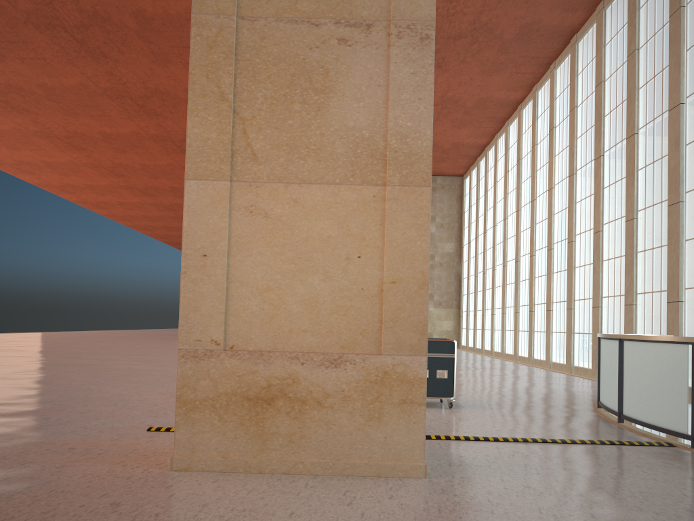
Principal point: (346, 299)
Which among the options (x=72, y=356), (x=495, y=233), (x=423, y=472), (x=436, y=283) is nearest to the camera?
(x=423, y=472)

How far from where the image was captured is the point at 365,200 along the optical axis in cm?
737

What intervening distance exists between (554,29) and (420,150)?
28334mm

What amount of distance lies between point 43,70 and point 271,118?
37928mm

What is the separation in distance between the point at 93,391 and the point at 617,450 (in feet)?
38.0

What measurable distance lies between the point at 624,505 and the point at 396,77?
552cm

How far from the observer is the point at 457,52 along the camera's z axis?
3392 centimetres

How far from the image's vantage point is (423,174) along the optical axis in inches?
289

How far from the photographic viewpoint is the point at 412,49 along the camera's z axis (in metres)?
7.41

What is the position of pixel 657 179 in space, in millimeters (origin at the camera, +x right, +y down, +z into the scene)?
(11861, -4592, 22892)

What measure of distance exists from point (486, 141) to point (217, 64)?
4568 centimetres

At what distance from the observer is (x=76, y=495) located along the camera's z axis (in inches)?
239

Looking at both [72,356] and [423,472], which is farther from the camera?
[72,356]

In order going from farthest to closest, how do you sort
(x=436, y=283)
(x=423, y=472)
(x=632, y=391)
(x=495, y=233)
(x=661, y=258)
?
(x=436, y=283) → (x=495, y=233) → (x=661, y=258) → (x=632, y=391) → (x=423, y=472)

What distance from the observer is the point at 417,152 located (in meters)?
7.36

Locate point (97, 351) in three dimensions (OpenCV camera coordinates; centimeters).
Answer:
(-1302, 270, 3126)

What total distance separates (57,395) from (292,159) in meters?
9.40

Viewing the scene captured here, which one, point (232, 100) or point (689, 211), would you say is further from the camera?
point (689, 211)

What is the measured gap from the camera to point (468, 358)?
35517 mm

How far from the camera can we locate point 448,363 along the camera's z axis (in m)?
13.4

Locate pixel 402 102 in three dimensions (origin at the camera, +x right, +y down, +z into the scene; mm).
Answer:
(688, -2433, 7384)

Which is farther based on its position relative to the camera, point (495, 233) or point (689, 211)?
point (495, 233)

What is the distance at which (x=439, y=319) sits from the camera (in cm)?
6121
